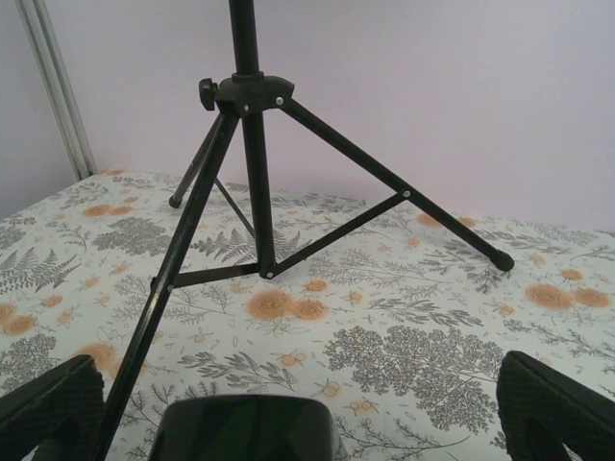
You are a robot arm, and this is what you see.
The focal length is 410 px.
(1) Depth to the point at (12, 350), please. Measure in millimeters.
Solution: about 374 mm
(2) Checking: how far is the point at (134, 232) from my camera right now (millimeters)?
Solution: about 557 mm
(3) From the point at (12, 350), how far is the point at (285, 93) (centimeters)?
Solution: about 34.3 cm
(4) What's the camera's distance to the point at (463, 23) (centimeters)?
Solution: about 46.6 cm
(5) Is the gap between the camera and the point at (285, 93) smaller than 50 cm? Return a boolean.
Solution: true
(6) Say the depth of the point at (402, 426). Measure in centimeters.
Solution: about 29.9 cm
